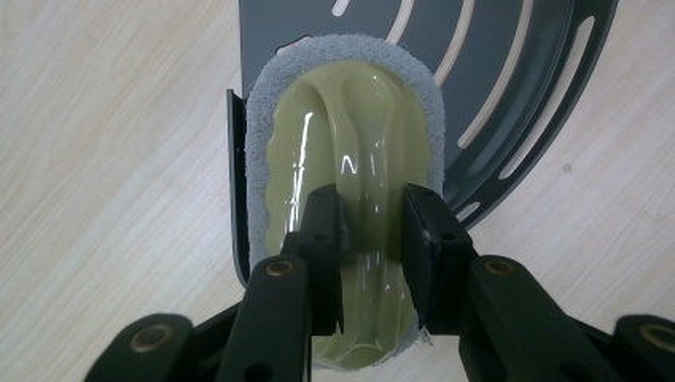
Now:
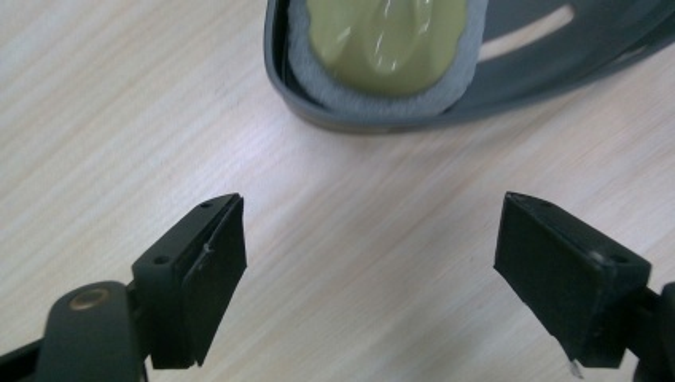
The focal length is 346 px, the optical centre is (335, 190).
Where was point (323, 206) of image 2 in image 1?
hidden
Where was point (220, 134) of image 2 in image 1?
[215, 293]
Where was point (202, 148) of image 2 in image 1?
[205, 304]
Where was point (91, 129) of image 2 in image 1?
[127, 306]
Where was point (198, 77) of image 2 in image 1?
[192, 259]
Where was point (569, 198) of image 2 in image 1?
hidden
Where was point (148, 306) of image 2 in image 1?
on the gripper
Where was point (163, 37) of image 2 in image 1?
[162, 238]
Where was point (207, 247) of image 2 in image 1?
on the gripper
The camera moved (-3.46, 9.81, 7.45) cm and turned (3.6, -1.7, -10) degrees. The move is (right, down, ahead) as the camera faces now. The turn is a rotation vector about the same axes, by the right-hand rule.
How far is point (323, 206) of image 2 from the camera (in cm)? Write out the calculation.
Same point in image 1: hidden, so can't triangulate
Estimated depth ~ 16.6 cm
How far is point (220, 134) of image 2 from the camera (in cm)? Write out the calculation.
Same point in image 1: (215, 293)
Lens distortion: small
With the camera's turn undone = (215, 293) rotated by (-3.6, 1.7, 10) degrees = (206, 294)
Disparity in y = 294 - 134 = 160 px
Pixels from centre = 294 - 190 = 104 px
Depth = (focal length * move down - pixels from centre * move ahead) / disparity = (346 * 9.81 - 104 * 7.45) / 160 = (3394.26 - 774.8) / 160 = 2619.46 / 160 = 16.4 cm
